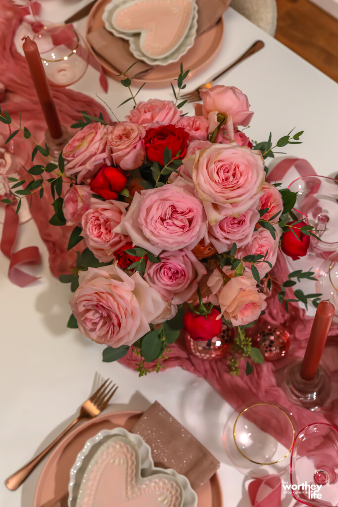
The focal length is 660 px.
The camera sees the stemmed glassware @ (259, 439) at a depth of 83.5 cm.
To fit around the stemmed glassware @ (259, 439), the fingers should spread 8.8 cm.
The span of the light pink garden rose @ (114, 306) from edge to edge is 9.5 cm.
